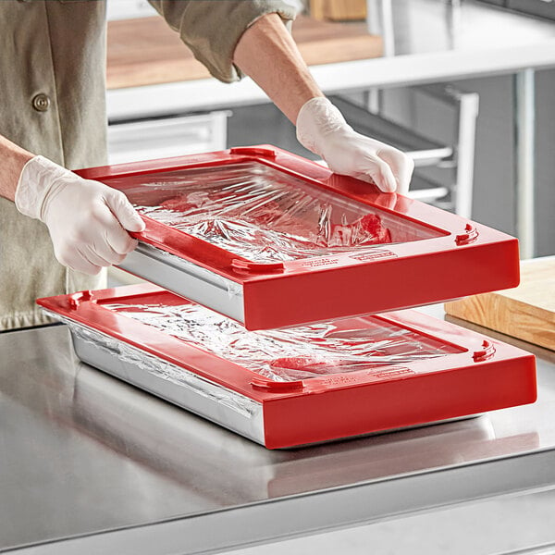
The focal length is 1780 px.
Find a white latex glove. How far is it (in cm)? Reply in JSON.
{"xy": [78, 215], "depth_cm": 213.2}
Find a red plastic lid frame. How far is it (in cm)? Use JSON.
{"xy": [340, 391], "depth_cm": 198.1}
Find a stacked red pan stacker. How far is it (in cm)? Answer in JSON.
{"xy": [297, 302], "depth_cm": 192.6}
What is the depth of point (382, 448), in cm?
200.2
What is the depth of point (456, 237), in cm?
201.3
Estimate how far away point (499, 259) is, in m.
2.008
